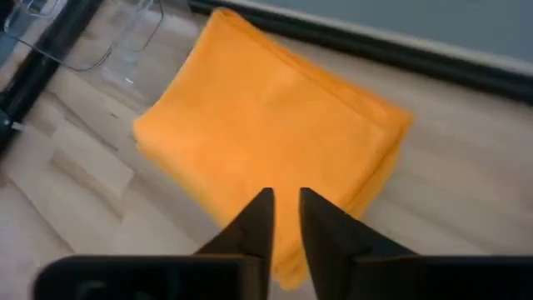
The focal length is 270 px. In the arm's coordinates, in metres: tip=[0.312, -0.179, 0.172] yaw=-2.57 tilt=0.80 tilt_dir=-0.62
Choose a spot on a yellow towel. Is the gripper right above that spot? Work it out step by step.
Yellow towel: pixel (258, 123)
Going straight down, the gripper lands at: (341, 231)
Error right in the picture ≈ -0.053 m
Error up in the picture ≈ 0.084 m
Picture right, in the arm's axes = (cos(yaw), sin(yaw)) = (cos(-2.57), sin(-2.57)) = (-0.841, -0.541)
Picture up, in the arm's axes = (-sin(yaw), cos(yaw)) = (0.541, -0.841)
Move = error right * picture right + error up * picture up = -0.053 * (-0.841, -0.541) + 0.084 * (0.541, -0.841) = (0.090, -0.042) m
Target = tip + move = (0.312, -0.179) + (0.090, -0.042) = (0.402, -0.221) m
Length of the move = sqrt(0.090^2 + (-0.042)^2) = 0.099 m
Lined up (within 0.02 m)? 0.099 >= 0.02, so no
